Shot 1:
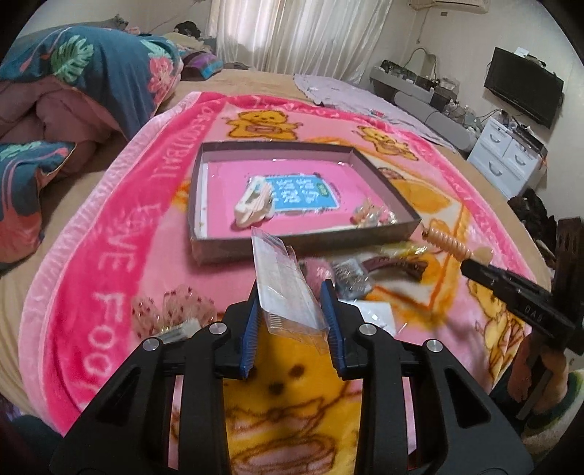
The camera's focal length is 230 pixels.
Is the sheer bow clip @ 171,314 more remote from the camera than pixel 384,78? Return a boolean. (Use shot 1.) false
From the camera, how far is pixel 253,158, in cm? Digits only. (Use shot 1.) 39
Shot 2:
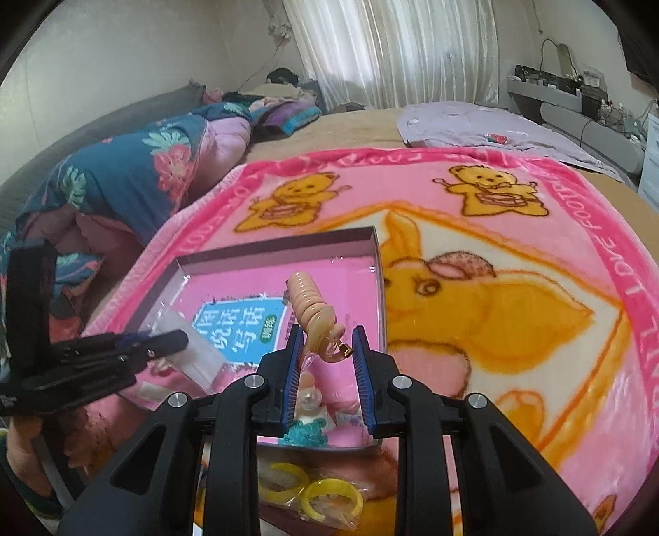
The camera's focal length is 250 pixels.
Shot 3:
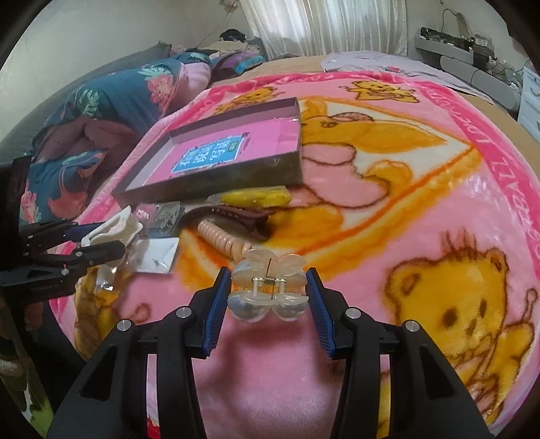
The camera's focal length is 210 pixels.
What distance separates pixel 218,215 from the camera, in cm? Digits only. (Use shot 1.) 28
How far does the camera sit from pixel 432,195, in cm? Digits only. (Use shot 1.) 44
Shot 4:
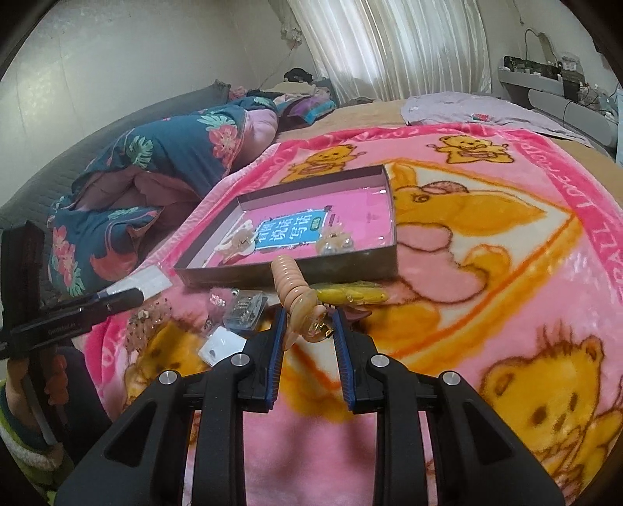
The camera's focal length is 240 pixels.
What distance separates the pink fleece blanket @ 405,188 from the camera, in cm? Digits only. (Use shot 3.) 18
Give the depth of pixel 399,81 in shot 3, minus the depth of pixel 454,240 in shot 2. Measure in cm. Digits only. 16
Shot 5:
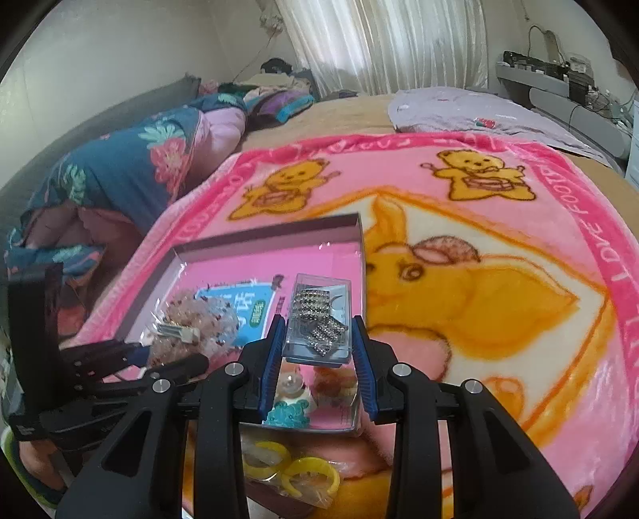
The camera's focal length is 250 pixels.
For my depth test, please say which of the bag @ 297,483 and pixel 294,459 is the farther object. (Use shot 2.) pixel 294,459
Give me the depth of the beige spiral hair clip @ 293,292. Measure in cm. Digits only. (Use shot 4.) 13
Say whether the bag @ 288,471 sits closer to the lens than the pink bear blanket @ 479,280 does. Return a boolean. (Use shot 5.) true
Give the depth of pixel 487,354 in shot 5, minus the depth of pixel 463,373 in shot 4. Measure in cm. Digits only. 2
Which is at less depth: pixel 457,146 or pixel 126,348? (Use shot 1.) pixel 126,348
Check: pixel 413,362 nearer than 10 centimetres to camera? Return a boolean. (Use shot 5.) false
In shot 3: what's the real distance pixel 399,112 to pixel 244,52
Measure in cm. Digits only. 143
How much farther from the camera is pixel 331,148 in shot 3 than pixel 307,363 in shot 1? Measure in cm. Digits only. 9
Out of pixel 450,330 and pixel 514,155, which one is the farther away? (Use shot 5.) pixel 514,155
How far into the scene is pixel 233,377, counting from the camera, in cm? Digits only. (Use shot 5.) 7
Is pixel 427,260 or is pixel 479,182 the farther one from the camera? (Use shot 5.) pixel 479,182
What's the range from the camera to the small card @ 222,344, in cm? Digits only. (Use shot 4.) 21
